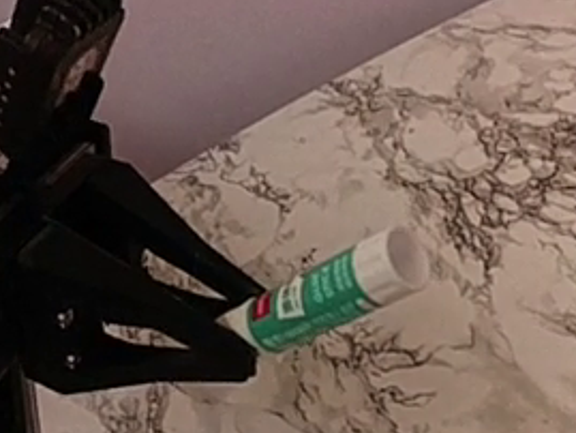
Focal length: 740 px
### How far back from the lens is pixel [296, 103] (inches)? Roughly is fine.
28in from the camera.

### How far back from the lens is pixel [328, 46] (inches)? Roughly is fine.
31in from the camera.

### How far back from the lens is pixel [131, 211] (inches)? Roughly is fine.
10in from the camera.

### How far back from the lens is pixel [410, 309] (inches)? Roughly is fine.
16in from the camera.

